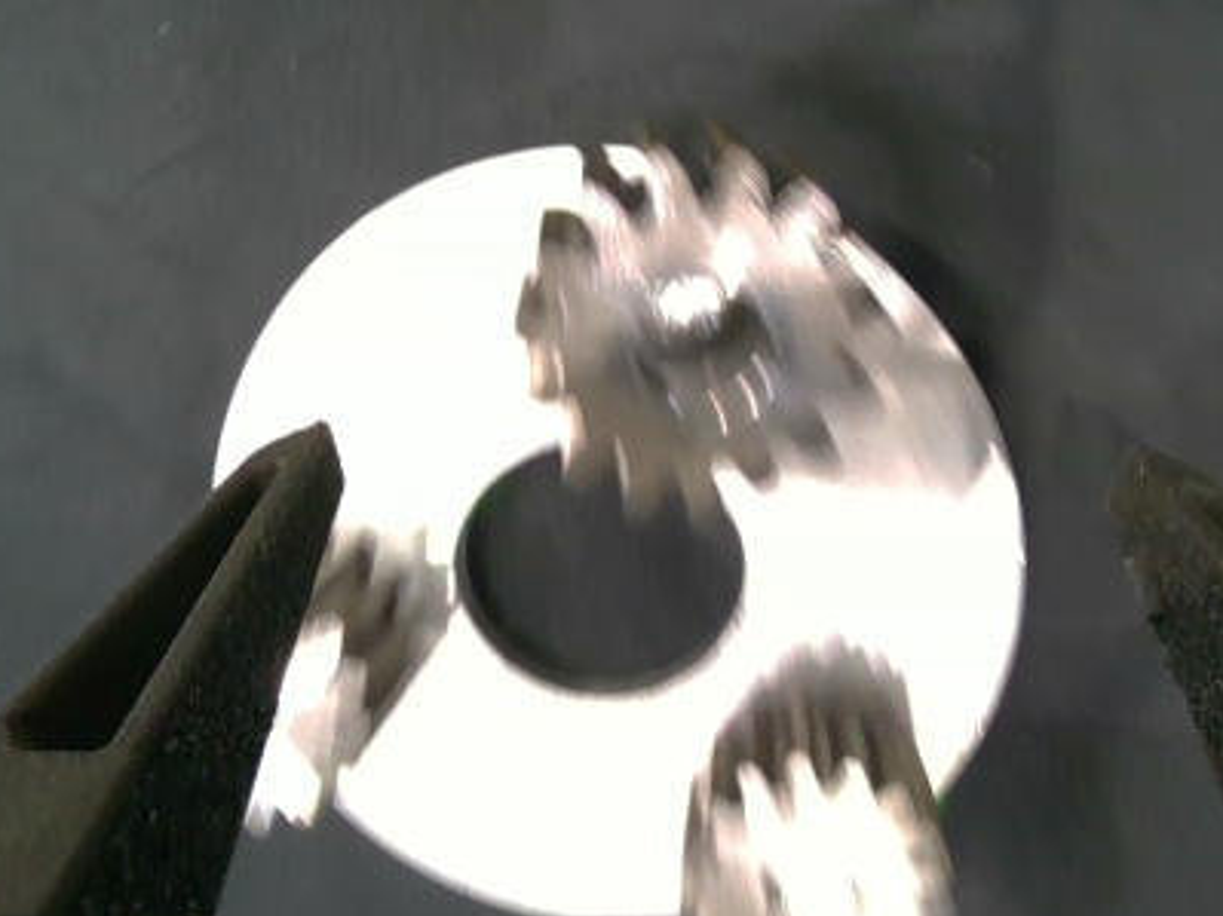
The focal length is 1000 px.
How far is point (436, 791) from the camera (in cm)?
18.7
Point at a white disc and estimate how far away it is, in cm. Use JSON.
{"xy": [516, 785], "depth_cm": 18.5}
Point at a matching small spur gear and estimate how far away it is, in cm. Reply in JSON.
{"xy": [381, 601], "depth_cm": 16.5}
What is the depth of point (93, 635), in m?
0.087
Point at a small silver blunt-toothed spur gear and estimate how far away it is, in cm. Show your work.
Position in the image: (816, 862)
Edge pixels: (689, 860), (935, 811)
Span in pixels = sqrt((935 - 689)^2 + (860 - 811)^2) = 251 px
Real span: about 4.0 cm
Distance = focal length * real span / span in pixels = 1000 * 4.0 / 251 = 15.9 cm
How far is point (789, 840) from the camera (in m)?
0.153
